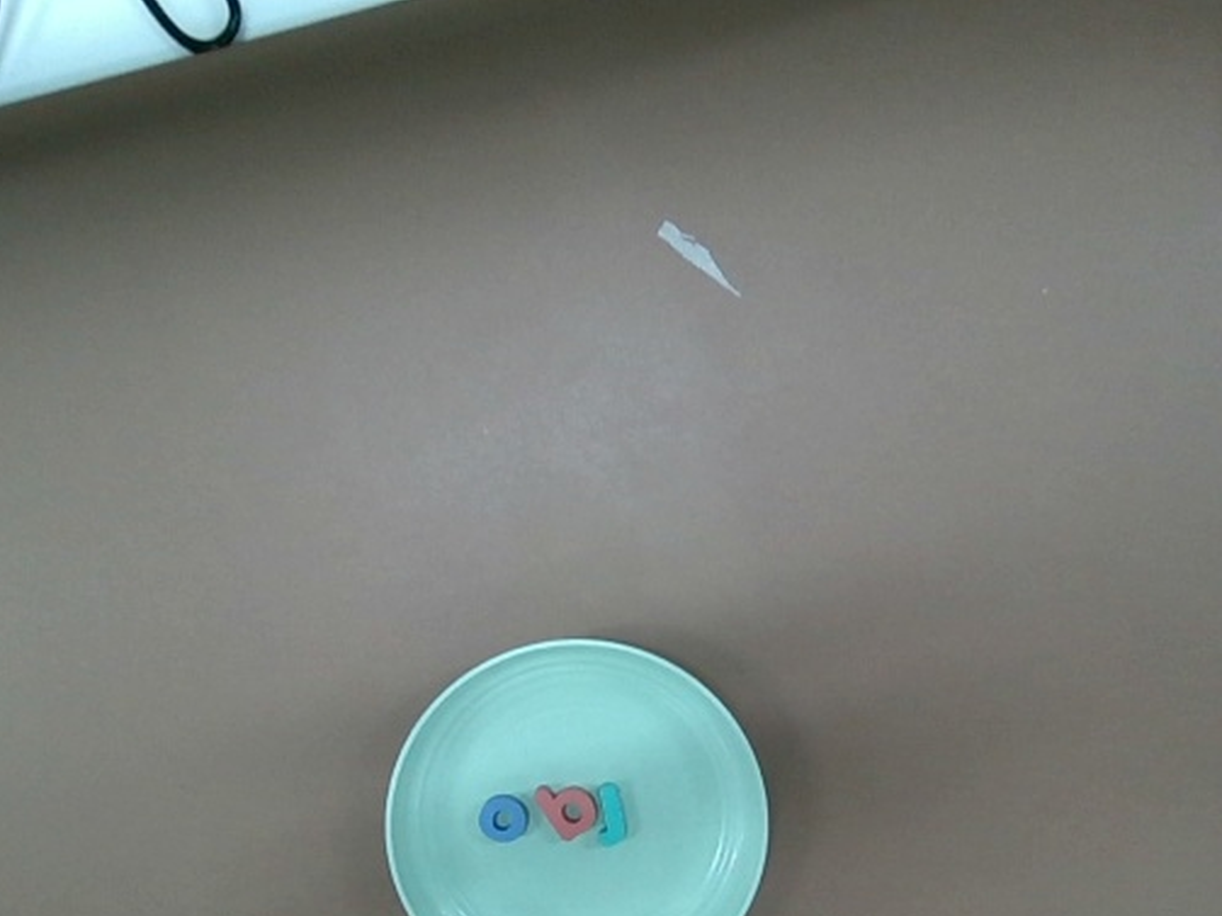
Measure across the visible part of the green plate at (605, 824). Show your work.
True size ≈ 19.8 cm
Opposite edges: (387, 824), (766, 824)
Size in the image = 766 - 387 = 379 px
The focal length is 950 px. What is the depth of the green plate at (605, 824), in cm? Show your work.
Depth = focal length · true size / size in the image = 950 · 19.8 / 379 = 49.6 cm
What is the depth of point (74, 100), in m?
0.491
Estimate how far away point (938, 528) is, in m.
0.506
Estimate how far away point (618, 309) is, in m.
0.498
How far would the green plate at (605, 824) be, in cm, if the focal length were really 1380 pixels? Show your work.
Depth = focal length · true size / size in the image = 1380 · 19.8 / 379 = 72.1 cm
